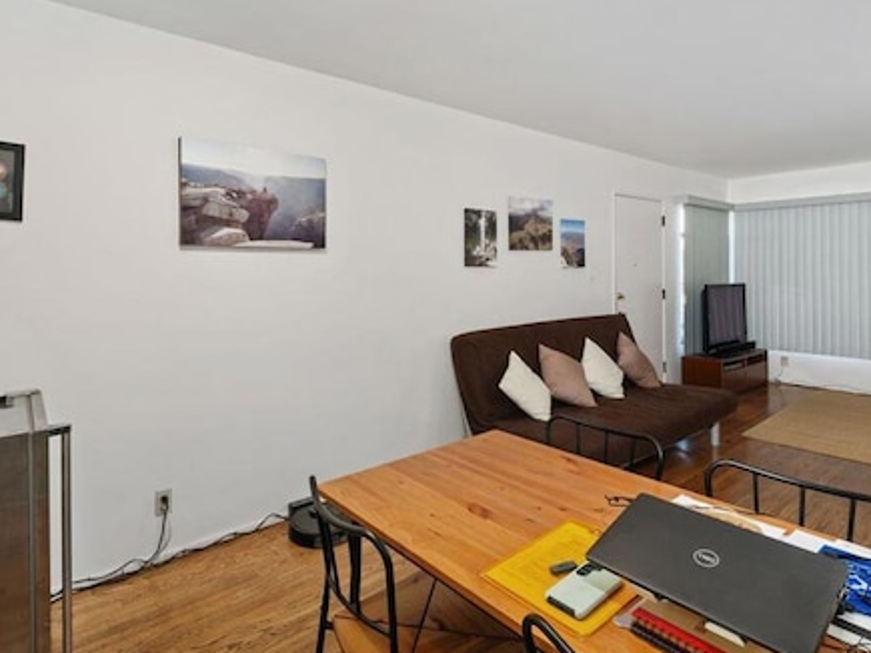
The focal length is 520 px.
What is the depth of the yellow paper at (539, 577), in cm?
110.4
